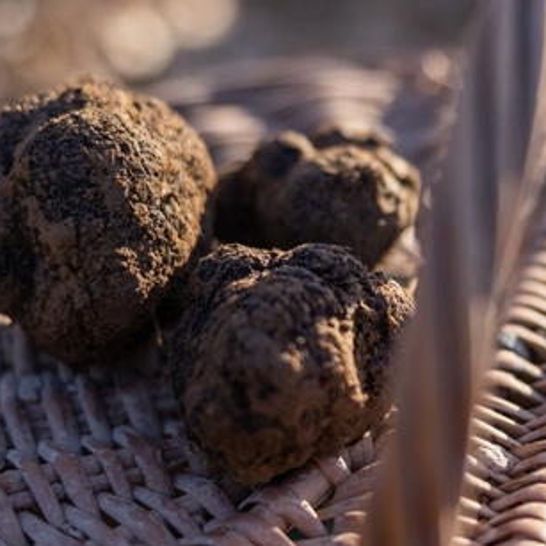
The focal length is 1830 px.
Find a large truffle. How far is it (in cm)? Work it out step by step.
Pixel: (88, 217)
Opposite edges: (52, 353), (120, 89)
Apparent span = sqrt((120 - 52)^2 + (353 - 89)^2) = 273 px
Actual span ≈ 6.2 cm
Distance = focal length * actual span / apparent span = 1830 * 6.2 / 273 = 41.6 cm
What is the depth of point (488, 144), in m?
0.353
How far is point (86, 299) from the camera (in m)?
0.410
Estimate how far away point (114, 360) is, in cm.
43.1
